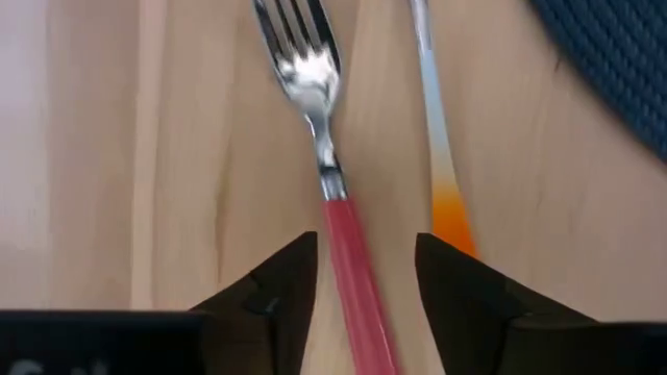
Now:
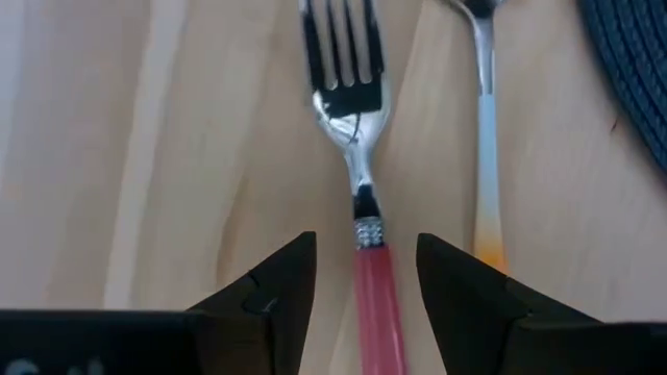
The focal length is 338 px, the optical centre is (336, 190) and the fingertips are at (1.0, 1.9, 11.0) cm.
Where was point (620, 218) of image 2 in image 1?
[572, 156]
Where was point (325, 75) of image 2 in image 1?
[282, 50]
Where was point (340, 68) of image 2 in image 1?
[293, 42]
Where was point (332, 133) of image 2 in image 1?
[296, 105]
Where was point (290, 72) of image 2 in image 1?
[255, 52]
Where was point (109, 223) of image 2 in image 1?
[128, 214]
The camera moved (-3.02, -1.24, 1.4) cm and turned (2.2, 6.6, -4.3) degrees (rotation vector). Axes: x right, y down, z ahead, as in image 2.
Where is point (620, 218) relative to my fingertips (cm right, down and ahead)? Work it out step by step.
Match in image 1: (572, 156)
Lens distortion: small
With the camera's turn undone = (572, 156) rotated by (-2.2, -6.6, 4.3) degrees = (519, 186)
Shift in x = 519 − 620 = -101 px
Pixels from centre = 519 − 336 = 183 px
Depth = (focal length × move right − pixels from centre × move ahead) ÷ shift = (338 × (-3.02) − 183 × 1.4) ÷ (-101) = (-1020.76 − 256.2) ÷ (-101) = -1276.96 ÷ (-101) = 12.6 cm
Right of the camera = (x − centre x) × depth ÷ focal length = (620 − 336) × 12.6 ÷ 338 = 10.6 cm
Down from the camera = (y − centre y) × depth ÷ focal length = (218 − 190) × 12.6 ÷ 338 = 1.0 cm
Offset = (right, down, depth) − fingertips = (10.6, 1.0, 12.6) − (1.0, 1.9, 11.0) = (9.6, -0.9, 1.6) cm
Would the fingertips close on that exact spot? no
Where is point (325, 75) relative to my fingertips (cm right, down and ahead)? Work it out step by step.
Match in image 1: (282, 50)
Lens distortion: small
With the camera's turn undone = (282, 50) rotated by (-2.2, -6.6, 4.3) degrees = (253, 57)
Shift in x = 253 − 325 = -72 px
Pixels from centre = 253 − 336 = -83 px
Depth = (focal length × move right − pixels from centre × move ahead) ÷ shift = (338 × (-3.02) − (-83) × 1.4) ÷ (-72) = (-1020.76 − (-116.2)) ÷ (-72) = -904.56 ÷ (-72) = 12.6 cm
Right of the camera = (x − centre x) × depth ÷ focal length = (325 − 336) × 12.6 ÷ 338 = -0.4 cm
Down from the camera = (y − centre y) × depth ÷ focal length = (75 − 190) × 12.6 ÷ 338 = -4.3 cm
Offset = (right, down, depth) − fingertips = (-0.4, -4.3, 12.6) − (1.0, 1.9, 11.0) = (-1.4, -6.2, 1.6) cm
Would the fingertips close on that exact spot? no
